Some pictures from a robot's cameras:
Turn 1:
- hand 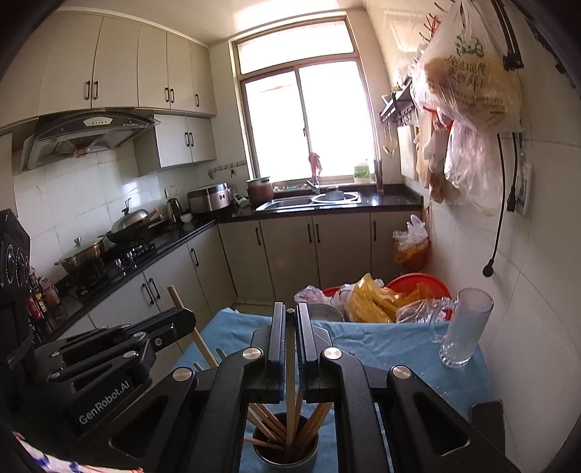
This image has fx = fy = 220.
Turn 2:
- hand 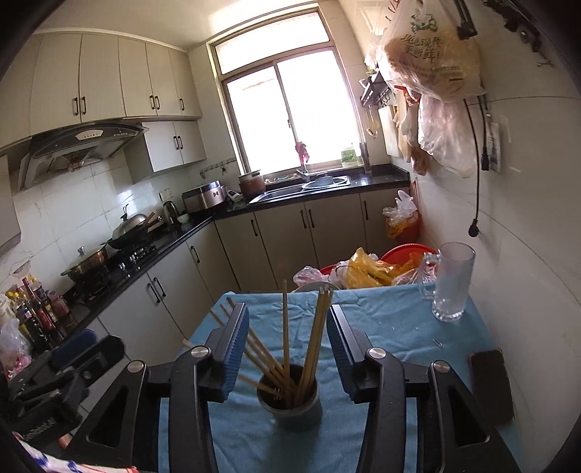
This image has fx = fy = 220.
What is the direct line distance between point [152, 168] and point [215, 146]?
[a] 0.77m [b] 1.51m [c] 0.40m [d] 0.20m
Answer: a
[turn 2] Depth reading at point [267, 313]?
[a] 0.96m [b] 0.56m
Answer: b
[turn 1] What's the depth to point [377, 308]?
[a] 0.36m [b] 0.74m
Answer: b
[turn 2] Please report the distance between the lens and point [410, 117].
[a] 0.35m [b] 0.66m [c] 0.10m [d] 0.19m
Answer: b
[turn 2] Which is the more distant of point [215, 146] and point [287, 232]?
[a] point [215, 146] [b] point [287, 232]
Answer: a
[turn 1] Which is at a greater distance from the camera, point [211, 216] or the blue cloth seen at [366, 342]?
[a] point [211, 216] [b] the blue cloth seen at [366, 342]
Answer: a
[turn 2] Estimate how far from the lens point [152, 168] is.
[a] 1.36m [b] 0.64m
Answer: a
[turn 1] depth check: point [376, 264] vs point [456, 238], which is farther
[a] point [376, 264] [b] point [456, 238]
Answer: a
